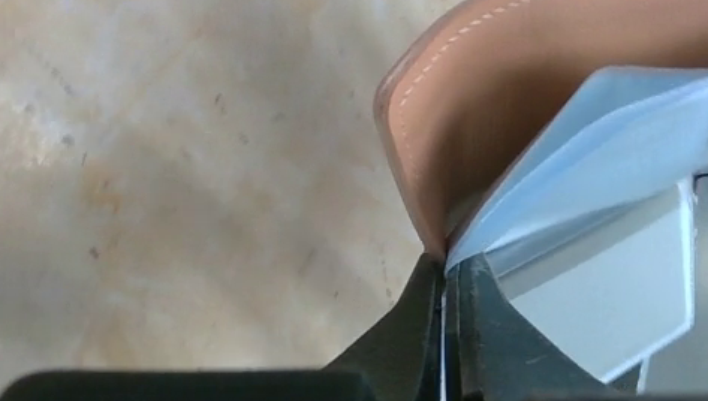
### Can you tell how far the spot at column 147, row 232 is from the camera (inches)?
8.0

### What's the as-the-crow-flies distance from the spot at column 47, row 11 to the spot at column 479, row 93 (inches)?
5.2

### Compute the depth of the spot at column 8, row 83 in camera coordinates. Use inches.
7.2

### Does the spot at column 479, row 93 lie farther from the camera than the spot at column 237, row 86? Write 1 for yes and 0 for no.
0

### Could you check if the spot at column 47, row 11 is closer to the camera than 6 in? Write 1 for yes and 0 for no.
0

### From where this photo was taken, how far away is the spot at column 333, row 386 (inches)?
1.4

